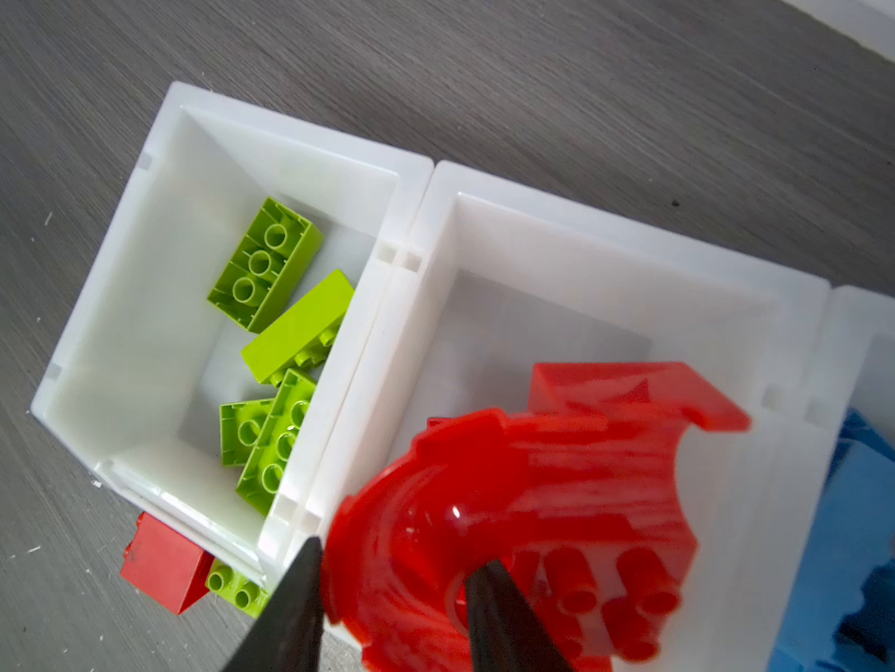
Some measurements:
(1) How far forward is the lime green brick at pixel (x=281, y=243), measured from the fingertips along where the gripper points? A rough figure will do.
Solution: 6 in
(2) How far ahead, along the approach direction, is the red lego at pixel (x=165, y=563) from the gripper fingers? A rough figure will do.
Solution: 2 in
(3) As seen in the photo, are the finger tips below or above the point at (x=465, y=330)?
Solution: below
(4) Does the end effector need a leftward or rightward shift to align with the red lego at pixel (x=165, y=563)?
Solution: left
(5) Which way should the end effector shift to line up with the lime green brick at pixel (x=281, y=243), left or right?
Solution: left
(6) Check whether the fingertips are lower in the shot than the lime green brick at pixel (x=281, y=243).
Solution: yes
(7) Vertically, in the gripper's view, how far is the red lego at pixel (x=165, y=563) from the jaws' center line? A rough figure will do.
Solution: down by 3 in
